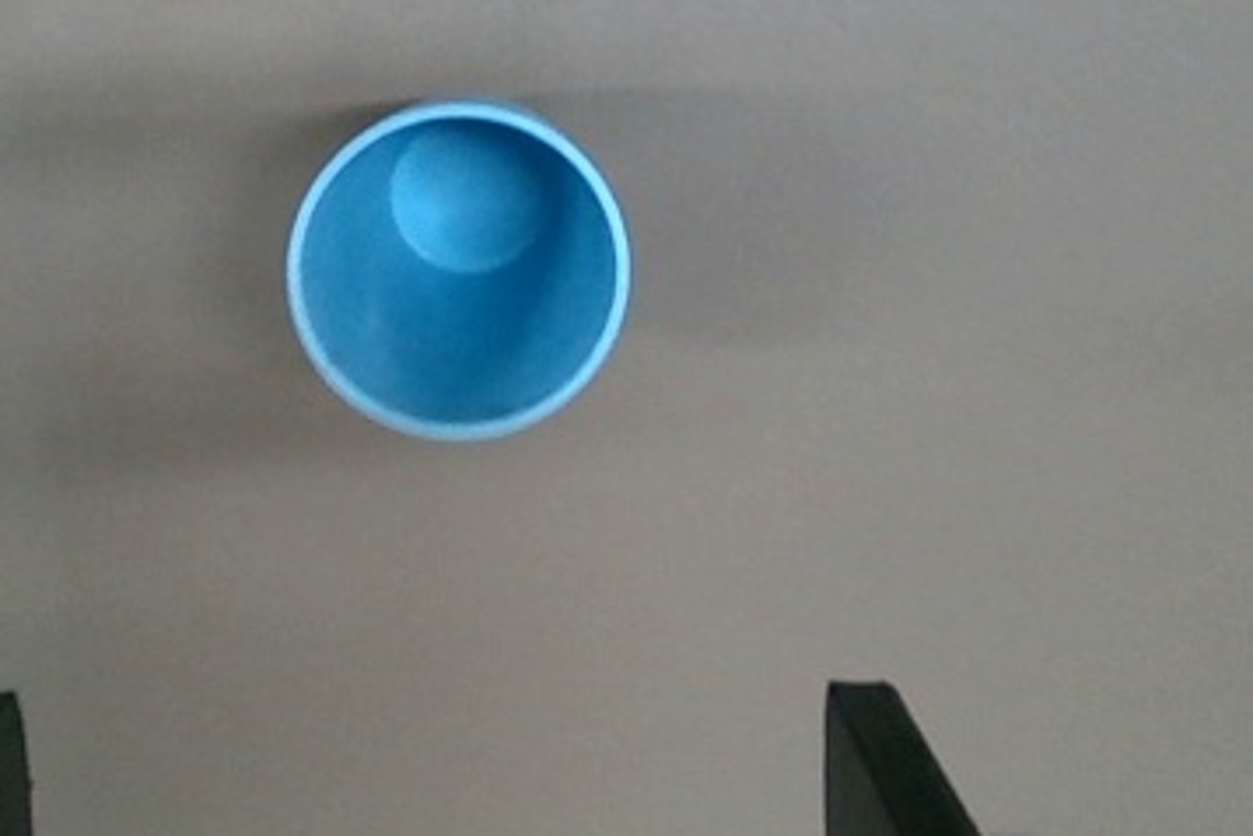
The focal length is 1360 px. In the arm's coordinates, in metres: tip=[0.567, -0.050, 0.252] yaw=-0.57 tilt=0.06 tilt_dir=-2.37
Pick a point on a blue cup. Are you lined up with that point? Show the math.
Blue cup: at (456, 239)
Spot straight below the gripper: (482, 279)
Gap right in the image ≈ -0.008 m
Gap up in the image ≈ 0.011 m
Image right, in the arm's axes = (cos(yaw), sin(yaw)) = (cos(-0.57), sin(-0.57)) = (0.842, -0.540)
Image up, in the arm's axes = (-sin(yaw), cos(yaw)) = (0.540, 0.842)
Move = gap right * image right + gap up * image up = -0.008 * (0.842, -0.540) + 0.011 * (0.540, 0.842) = (-0.001, 0.014) m
Target = tip + move = (0.567, -0.050) + (-0.001, 0.014) = (0.566, -0.036) m
Distance to move = sqrt((-0.001)^2 + 0.014^2) = 0.014 m
Lined up (within 0.02 m)? 0.014 < 0.02, so yes
